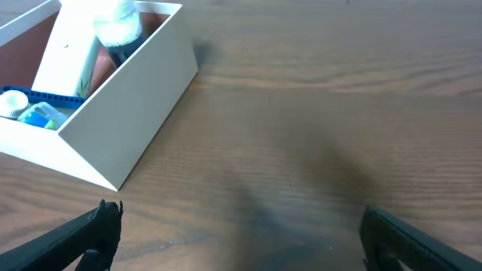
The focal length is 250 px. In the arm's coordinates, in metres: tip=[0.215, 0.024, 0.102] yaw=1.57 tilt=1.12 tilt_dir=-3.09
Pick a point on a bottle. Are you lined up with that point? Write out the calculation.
Bottle: at (117, 23)
Going straight down, the gripper lands: below the picture
Offset right in the picture ≈ -0.114 m
Offset up in the picture ≈ 0.188 m
Picture right, in the arm's axes = (cos(yaw), sin(yaw)) = (cos(1.57), sin(1.57)) = (0.001, 1.000)
Picture up, in the arm's axes = (-sin(yaw), cos(yaw)) = (-1.000, 0.001)
Move = offset right · picture right + offset up · picture up = -0.114 · (0.001, 1.000) + 0.188 · (-1.000, 0.001) = (-0.188, -0.114) m
Target = tip + move = (0.215, 0.024) + (-0.188, -0.114) = (0.027, -0.090) m
Length of the move = √((-0.188)² + (-0.114)²) = 0.220 m
Lined up (within 0.02 m)? 0.220 ≥ 0.02, so no
